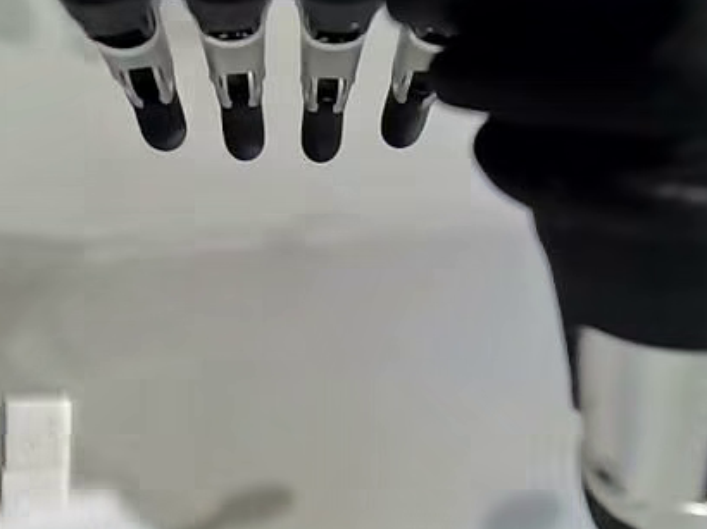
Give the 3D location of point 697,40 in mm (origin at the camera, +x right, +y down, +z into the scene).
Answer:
(28, -18, 46)

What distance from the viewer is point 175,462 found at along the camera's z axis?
2.107 ft

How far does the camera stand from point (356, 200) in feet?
1.65

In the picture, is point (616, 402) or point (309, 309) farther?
point (309, 309)

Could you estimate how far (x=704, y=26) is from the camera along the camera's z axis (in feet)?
0.15

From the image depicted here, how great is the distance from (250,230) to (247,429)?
0.24 m

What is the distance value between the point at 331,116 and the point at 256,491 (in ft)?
1.76

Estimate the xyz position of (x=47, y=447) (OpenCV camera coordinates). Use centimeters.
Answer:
(-39.2, 23.4, 66.7)

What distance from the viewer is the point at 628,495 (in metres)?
0.13

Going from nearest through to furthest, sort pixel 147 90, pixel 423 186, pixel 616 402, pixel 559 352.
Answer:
pixel 616 402 → pixel 147 90 → pixel 423 186 → pixel 559 352

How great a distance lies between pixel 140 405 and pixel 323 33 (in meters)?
0.62

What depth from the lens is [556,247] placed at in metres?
0.10

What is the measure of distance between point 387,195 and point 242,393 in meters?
0.31

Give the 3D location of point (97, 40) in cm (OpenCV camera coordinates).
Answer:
(-7.3, -6.3, 15.0)

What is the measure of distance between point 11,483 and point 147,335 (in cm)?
26.3

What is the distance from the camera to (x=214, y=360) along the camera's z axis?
2.140ft

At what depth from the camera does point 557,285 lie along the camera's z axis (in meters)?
0.10

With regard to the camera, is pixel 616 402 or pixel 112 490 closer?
pixel 616 402

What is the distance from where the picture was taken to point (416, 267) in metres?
0.63

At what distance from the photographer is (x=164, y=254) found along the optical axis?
64.3 cm

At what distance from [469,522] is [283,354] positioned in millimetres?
274

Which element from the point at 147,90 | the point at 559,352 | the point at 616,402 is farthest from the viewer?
the point at 559,352
